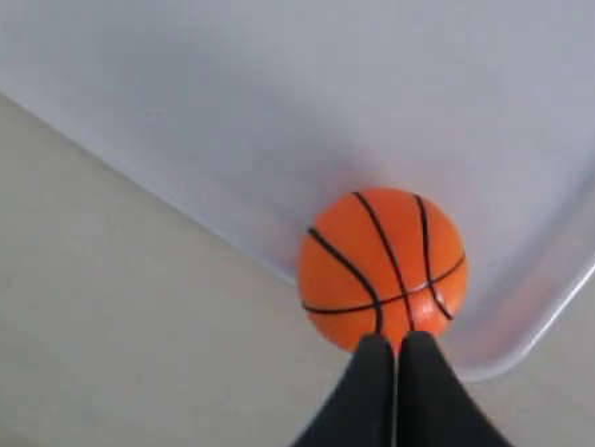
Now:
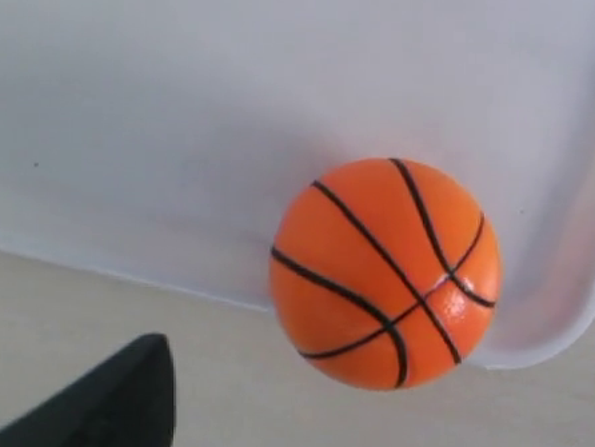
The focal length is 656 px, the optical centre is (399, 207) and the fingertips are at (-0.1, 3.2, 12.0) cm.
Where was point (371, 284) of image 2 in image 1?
[375, 272]
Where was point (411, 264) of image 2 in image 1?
[407, 269]
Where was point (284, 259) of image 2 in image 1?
[318, 237]
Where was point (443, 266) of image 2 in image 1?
[427, 277]
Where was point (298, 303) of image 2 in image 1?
[318, 270]
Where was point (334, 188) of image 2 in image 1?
[369, 201]
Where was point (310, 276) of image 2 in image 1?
[334, 254]
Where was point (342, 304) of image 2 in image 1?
[350, 280]
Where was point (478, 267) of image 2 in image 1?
[450, 287]
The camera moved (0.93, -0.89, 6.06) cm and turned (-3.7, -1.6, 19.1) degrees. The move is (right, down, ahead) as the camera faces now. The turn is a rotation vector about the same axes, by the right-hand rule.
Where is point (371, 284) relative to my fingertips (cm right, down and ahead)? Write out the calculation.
Same point in image 1: (375, 272)
Lens distortion: small
With the camera's turn undone = (375, 272) rotated by (3.7, 1.6, -19.1) degrees = (409, 231)
Shift in y = 231 - 284 = -53 px
Pixels from centre = 231 - 207 = 24 px
Depth = (focal length * move down - pixels from centre * move ahead) / shift = (656 * (-0.89) - 24 * 6.06) / (-53) = (-583.84 - 145.44) / (-53) = -729.28 / (-53) = 13.8 cm
Right of the camera = (x - centre x) * depth / focal length = (371 - 399) * 13.8 / 656 = -0.6 cm
Down from the camera = (y - centre y) * depth / focal length = (284 - 207) * 13.8 / 656 = 1.6 cm
Offset = (right, down, depth) - fingertips = (-0.6, 1.6, 13.8) - (-0.1, 3.2, 12.0) = (-0.5, -1.6, 1.8) cm
Between the fingers? no
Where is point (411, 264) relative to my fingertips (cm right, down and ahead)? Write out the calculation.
Same point in image 1: (407, 269)
Lens distortion: small
With the camera's turn undone = (407, 269) rotated by (3.7, 1.6, -19.1) degrees = (438, 218)
Shift in y = 218 - 264 = -46 px
Pixels from centre = 218 - 207 = 11 px
Depth = (focal length * move down - pixels from centre * move ahead) / shift = (656 * (-0.89) - 11 * 6.06) / (-46) = (-583.84 - 66.66) / (-46) = -650.5 / (-46) = 14.1 cm
Right of the camera = (x - centre x) * depth / focal length = (411 - 399) * 14.1 / 656 = 0.3 cm
Down from the camera = (y - centre y) * depth / focal length = (264 - 207) * 14.1 / 656 = 1.2 cm
Offset = (right, down, depth) - fingertips = (0.3, 1.2, 14.1) - (-0.1, 3.2, 12.0) = (0.4, -2.0, 2.1) cm
Between the fingers? no
